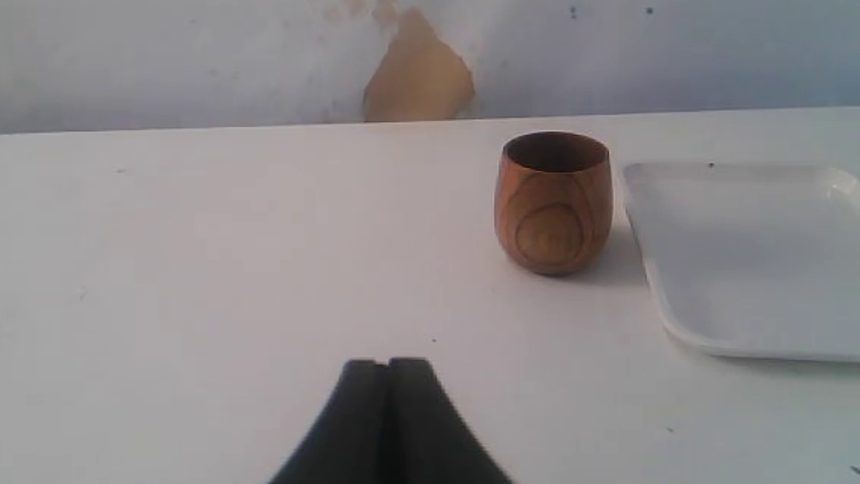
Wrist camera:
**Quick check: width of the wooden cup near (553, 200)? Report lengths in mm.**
73 millimetres

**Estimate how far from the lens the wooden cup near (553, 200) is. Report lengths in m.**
0.453 metres

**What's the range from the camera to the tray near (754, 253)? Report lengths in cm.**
49.0 centimetres

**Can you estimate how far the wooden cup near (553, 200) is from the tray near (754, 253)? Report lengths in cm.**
14.8 centimetres

